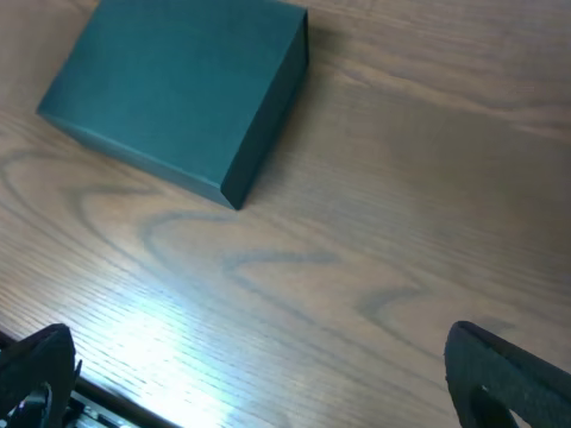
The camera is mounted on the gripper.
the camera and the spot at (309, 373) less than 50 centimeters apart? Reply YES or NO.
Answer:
YES
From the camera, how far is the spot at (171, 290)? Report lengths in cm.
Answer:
37.8 centimeters
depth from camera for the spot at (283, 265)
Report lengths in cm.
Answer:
37.5 centimeters
